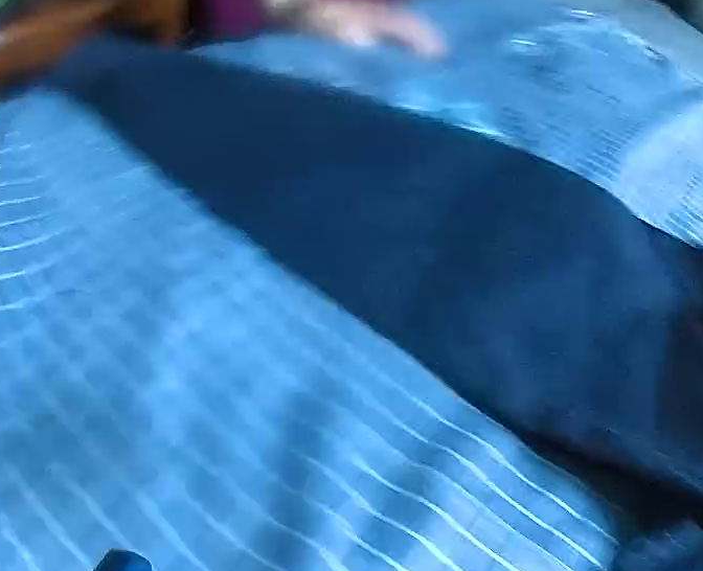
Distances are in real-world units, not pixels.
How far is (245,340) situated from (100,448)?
7.2 centimetres

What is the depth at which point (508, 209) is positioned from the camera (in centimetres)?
34.7

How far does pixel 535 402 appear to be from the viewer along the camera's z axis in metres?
0.25

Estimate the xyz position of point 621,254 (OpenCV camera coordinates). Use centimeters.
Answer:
(15.1, -2.1, 34.2)

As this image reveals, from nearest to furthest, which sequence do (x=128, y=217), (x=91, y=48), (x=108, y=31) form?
1. (x=128, y=217)
2. (x=91, y=48)
3. (x=108, y=31)

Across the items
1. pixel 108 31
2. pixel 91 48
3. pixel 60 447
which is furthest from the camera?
pixel 108 31

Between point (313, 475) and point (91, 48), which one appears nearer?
point (313, 475)

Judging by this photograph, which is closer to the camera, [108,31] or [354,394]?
[354,394]

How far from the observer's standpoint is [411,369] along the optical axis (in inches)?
10.12

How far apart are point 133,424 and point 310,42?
1.254 feet

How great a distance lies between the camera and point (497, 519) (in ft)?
0.69

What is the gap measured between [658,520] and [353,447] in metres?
0.12

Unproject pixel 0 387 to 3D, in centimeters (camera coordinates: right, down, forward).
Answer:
(-12.7, 3.1, 20.6)

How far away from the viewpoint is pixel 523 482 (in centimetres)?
22.5

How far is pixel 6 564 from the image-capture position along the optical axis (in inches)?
6.42

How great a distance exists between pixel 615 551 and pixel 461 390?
88 mm

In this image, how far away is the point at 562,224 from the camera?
1.137 ft

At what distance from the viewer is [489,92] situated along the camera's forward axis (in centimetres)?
50.1

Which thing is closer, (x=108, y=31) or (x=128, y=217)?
(x=128, y=217)

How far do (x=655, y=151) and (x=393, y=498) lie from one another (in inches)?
16.94

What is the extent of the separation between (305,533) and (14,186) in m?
0.22

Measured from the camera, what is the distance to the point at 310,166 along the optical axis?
1.100ft

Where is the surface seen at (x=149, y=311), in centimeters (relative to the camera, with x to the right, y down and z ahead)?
(-8.0, 0.8, 24.7)
